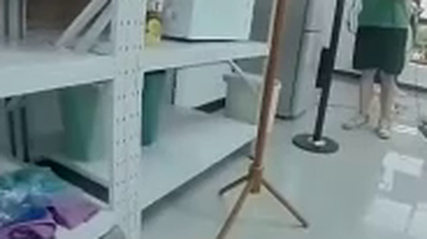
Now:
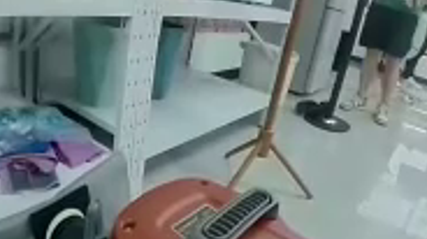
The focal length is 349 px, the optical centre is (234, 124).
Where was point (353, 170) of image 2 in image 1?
[348, 188]
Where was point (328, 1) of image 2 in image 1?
[304, 24]
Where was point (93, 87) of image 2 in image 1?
[83, 140]
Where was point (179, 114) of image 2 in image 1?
[170, 158]
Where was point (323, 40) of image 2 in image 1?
[304, 61]
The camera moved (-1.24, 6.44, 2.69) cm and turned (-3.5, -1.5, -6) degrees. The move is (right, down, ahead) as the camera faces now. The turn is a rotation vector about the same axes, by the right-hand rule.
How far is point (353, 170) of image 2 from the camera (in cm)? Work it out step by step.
Same point in image 1: (348, 188)
Lens distortion: too large to triangulate
Estimated depth ≈ 157.4 cm
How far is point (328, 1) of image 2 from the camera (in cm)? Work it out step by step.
Same point in image 1: (304, 24)
Lens distortion: too large to triangulate
Estimated depth ≈ 227.5 cm
